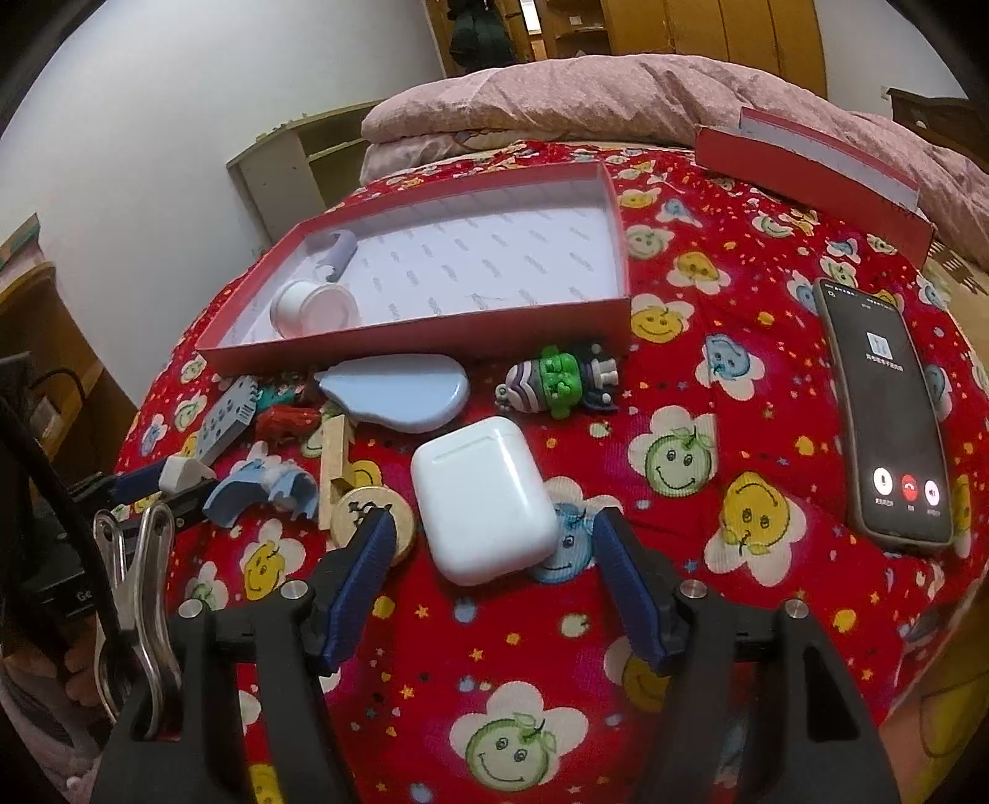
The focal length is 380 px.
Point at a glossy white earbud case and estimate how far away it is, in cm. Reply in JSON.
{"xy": [486, 517], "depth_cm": 11.4}
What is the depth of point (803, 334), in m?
0.144
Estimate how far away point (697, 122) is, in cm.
47.1
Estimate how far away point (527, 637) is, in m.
0.105
